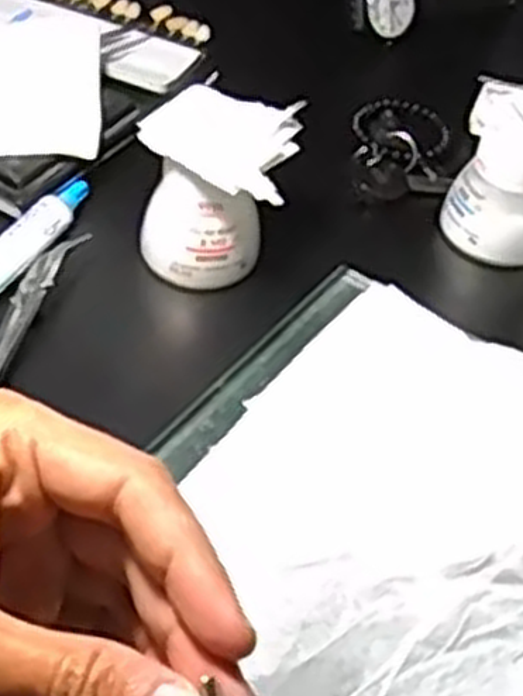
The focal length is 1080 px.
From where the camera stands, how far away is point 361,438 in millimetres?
391

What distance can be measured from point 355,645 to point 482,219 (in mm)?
218

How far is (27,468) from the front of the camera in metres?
0.259

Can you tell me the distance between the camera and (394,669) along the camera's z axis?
0.332 meters

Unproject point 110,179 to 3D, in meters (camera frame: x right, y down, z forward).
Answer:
(-0.069, -0.077, 0.484)

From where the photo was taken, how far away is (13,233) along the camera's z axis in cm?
44.2

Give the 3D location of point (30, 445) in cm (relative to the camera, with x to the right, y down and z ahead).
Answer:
(-5.6, 2.4, 26.0)

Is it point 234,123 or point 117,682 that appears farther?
point 234,123

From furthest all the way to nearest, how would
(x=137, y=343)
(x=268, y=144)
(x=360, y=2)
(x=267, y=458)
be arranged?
(x=360, y=2) → (x=137, y=343) → (x=268, y=144) → (x=267, y=458)

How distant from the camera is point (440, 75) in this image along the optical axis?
603 mm

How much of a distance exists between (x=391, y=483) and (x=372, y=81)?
30.3cm

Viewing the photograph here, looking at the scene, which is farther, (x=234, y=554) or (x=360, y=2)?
(x=360, y=2)

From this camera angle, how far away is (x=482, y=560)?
0.352 meters

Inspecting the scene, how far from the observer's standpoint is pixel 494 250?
48.5cm

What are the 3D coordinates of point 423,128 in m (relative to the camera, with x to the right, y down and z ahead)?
(0.081, -0.110, 0.545)

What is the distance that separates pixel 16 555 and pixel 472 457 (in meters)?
0.173

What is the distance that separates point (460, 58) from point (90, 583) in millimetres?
414

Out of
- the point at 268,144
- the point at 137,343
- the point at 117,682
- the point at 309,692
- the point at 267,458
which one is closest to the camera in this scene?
the point at 117,682

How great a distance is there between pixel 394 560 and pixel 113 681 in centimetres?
13.9

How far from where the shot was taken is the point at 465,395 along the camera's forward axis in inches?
16.08

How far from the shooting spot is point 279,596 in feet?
1.117

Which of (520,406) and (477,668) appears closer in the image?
(477,668)

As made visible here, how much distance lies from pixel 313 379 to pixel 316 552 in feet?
0.265
